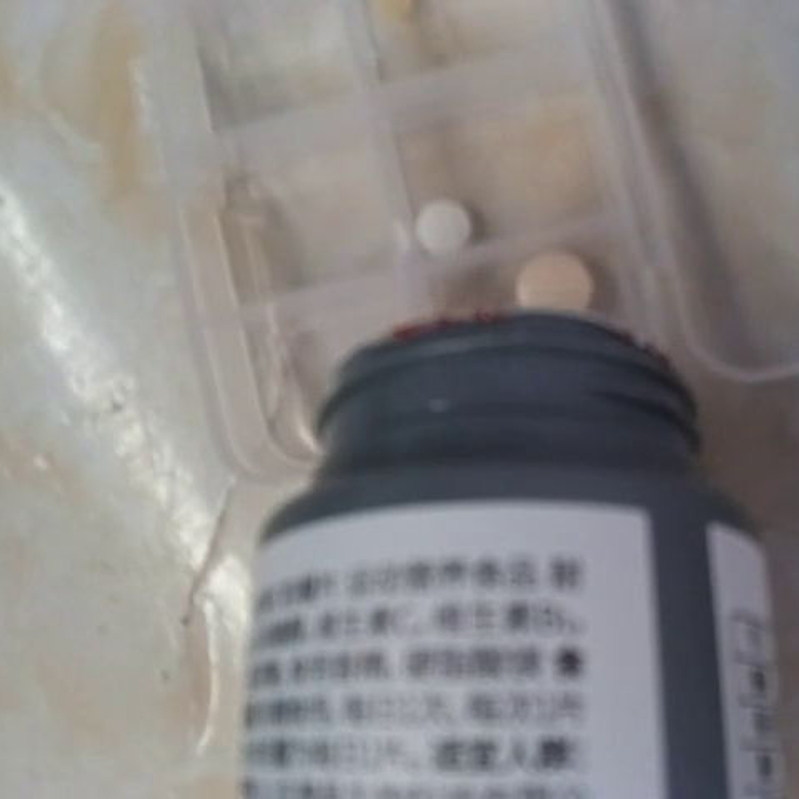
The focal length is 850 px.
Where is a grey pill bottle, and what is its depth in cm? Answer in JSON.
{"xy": [511, 556], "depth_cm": 6.1}
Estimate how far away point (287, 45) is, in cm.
13.2
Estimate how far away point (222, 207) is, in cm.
13.4
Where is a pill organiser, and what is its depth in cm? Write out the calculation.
Position in the image: (317, 120)
Edge pixels: (177, 250), (642, 143)
Apparent span = √((642 − 177)² + (250 − 143)²) = 477 px
True span ≈ 7.7 cm
Distance from the camera = focal length × true span ÷ apparent span = 850 × 7.7 ÷ 477 = 13.7 cm
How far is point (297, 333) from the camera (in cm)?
13.4
